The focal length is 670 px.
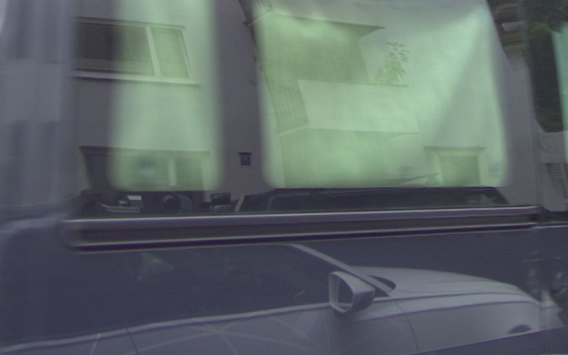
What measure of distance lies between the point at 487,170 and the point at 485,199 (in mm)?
82

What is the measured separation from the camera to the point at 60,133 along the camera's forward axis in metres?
1.09

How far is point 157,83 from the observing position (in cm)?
129

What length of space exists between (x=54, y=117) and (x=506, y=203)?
1261mm

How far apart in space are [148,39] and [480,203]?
1.00m

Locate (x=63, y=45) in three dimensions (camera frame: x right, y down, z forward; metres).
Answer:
(-0.39, -0.22, 1.14)

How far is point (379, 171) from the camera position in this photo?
5.33ft

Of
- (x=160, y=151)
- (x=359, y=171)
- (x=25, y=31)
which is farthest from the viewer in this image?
(x=359, y=171)

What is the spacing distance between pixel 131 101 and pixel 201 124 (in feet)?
0.64

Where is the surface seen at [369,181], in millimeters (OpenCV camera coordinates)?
(189, 7, 1606)

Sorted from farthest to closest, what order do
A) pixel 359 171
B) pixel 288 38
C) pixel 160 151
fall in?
pixel 359 171, pixel 288 38, pixel 160 151

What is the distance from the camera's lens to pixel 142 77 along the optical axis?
51.3 inches

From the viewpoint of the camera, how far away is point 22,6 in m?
1.10

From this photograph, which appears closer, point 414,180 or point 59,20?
point 59,20

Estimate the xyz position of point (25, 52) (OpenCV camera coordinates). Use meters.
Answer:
(-0.43, -0.20, 1.07)

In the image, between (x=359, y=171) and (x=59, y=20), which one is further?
(x=359, y=171)

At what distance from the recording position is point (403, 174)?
168 centimetres

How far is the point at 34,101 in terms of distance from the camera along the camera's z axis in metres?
1.09

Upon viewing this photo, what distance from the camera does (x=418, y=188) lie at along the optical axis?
1749 mm

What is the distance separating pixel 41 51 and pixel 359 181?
31.4 inches

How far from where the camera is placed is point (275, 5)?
1.84 meters

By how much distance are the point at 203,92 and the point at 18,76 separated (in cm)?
41
